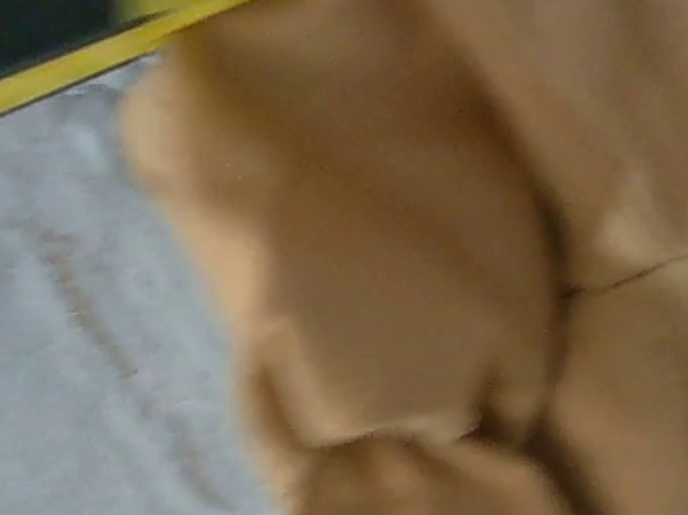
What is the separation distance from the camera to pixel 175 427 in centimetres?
24.2

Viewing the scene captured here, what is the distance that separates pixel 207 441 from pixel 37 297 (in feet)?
0.290

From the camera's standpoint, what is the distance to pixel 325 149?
0.114 m

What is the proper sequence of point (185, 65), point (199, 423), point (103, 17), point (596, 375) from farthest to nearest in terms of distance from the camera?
point (199, 423), point (596, 375), point (185, 65), point (103, 17)

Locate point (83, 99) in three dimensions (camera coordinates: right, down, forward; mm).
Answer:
(-86, -52, 264)

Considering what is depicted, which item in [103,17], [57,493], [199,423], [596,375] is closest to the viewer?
[103,17]

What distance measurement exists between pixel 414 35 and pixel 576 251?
44 millimetres

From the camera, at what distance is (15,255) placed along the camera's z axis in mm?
283

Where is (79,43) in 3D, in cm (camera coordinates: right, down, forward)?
(-2.7, -2.2, 8.2)

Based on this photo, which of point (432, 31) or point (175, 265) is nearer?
point (432, 31)

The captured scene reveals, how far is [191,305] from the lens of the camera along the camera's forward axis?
239 mm

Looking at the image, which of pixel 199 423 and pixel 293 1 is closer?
pixel 293 1

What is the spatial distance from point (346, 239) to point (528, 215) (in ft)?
0.110

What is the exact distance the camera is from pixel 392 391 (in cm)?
11.2

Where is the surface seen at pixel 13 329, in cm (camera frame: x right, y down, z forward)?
(-11.9, 2.6, 28.4)

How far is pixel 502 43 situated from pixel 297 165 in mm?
34

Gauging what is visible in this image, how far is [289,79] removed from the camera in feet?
0.364

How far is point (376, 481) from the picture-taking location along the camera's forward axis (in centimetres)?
12.6

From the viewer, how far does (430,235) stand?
0.119 metres

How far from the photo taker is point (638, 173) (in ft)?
0.381

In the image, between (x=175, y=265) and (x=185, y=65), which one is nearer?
(x=185, y=65)
